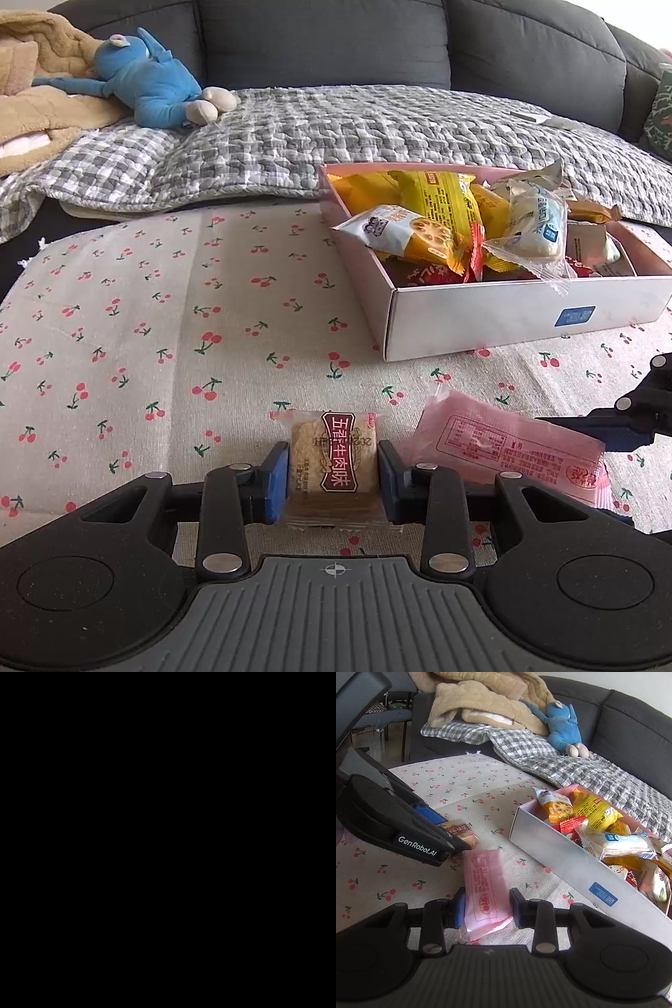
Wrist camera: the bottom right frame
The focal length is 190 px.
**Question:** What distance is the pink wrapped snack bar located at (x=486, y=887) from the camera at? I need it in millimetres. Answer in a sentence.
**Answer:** The pink wrapped snack bar located at (x=486, y=887) sits 132 millimetres from the camera.

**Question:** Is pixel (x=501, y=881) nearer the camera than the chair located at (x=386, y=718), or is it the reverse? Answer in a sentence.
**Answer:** Looking at pixel (x=501, y=881) and the chair located at (x=386, y=718), what sits nearer the lens is pixel (x=501, y=881).

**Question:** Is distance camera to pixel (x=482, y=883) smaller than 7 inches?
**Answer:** Yep

